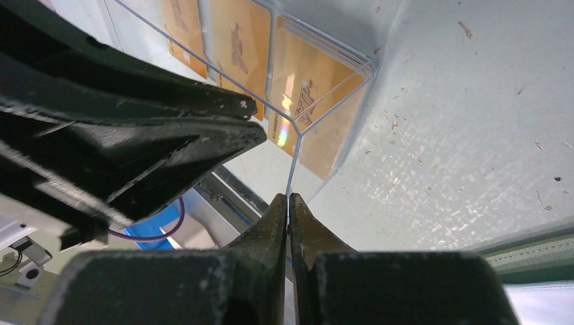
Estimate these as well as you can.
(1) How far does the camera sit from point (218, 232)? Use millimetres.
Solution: about 540 millimetres
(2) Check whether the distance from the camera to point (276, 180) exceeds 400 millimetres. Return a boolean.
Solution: false
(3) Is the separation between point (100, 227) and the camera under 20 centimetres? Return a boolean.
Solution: true
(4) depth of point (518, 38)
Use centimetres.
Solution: about 9.9 centimetres
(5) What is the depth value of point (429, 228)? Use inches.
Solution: about 7.0 inches
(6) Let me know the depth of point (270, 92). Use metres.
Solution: about 0.199 metres
